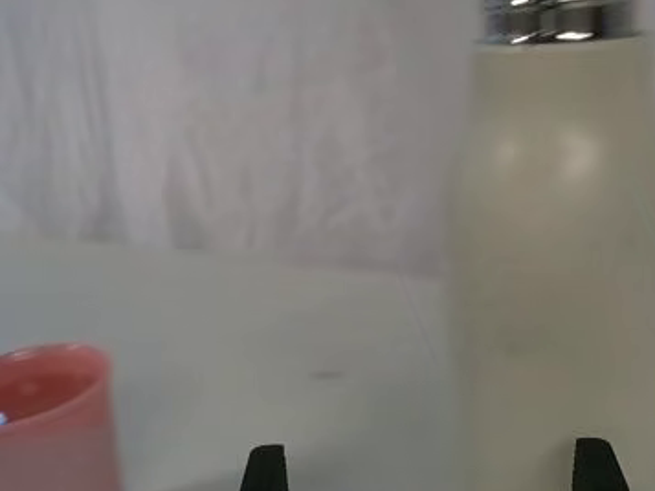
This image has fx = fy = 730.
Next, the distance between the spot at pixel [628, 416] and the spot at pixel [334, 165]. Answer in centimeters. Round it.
About 51 centimeters
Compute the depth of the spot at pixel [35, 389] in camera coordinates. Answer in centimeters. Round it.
About 32 centimeters
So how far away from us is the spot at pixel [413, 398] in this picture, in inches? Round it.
About 16 inches
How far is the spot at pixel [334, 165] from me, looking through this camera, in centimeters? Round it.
About 67 centimeters
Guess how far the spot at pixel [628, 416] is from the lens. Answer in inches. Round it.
About 7 inches
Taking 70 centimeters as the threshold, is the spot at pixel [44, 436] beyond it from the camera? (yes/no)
No
